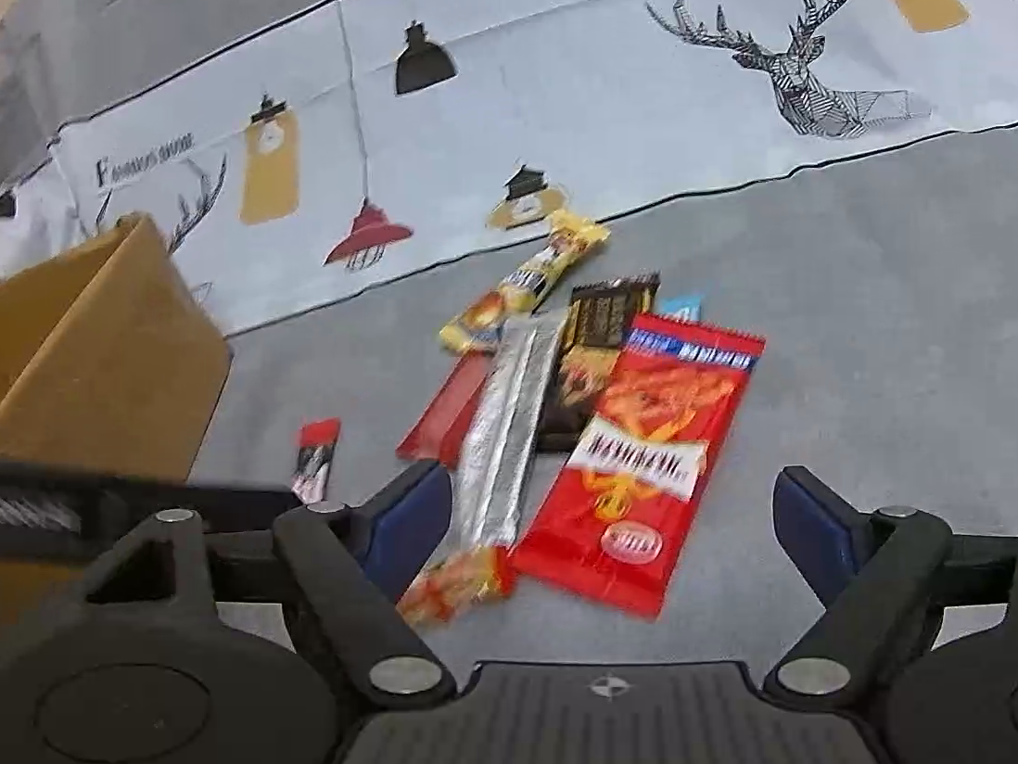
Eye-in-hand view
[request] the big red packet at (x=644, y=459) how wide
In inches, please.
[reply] 2.2 inches
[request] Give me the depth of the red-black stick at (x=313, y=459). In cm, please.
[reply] 34.8 centimeters
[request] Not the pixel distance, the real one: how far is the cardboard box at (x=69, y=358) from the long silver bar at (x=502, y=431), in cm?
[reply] 24.3 centimeters
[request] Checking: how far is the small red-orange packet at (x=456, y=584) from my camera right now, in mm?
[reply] 257 millimeters
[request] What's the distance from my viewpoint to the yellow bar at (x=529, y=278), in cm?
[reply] 39.9 centimeters
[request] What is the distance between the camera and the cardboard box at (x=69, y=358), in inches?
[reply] 11.3 inches
